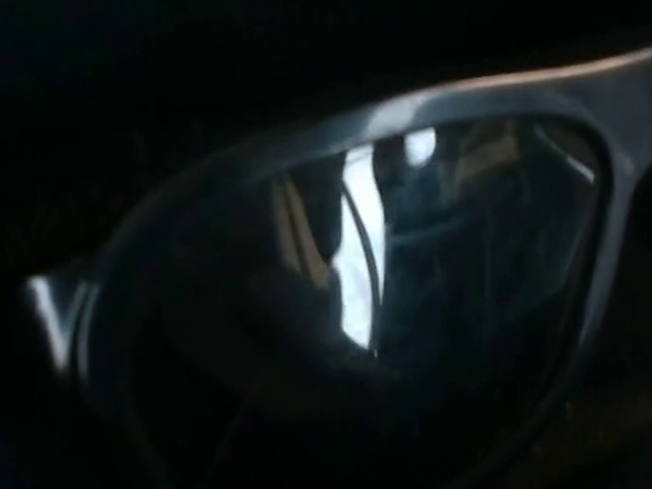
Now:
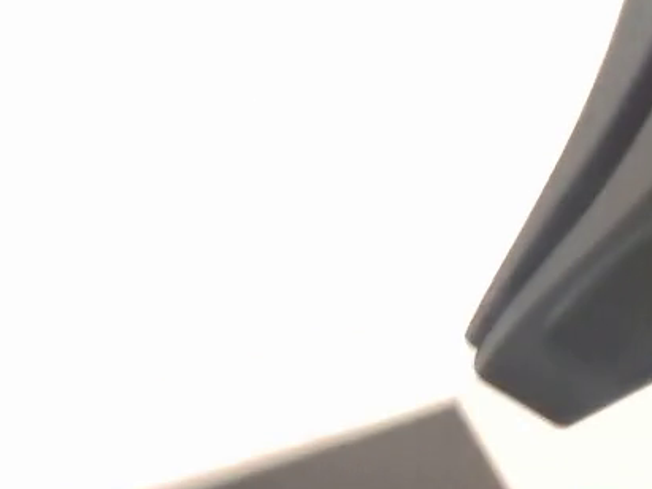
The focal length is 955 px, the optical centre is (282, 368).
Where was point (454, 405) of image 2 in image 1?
out of view
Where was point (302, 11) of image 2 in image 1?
out of view
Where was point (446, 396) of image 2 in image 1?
out of view
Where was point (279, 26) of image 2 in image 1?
out of view
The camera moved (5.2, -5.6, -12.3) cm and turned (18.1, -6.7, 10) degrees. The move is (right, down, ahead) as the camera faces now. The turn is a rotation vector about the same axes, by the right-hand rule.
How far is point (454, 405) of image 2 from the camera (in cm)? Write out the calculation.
In image 1: out of view, so can't triangulate
Estimated depth ≈ 32.3 cm
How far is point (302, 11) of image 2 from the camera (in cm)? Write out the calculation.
In image 1: out of view, so can't triangulate
Estimated depth ≈ 41.4 cm
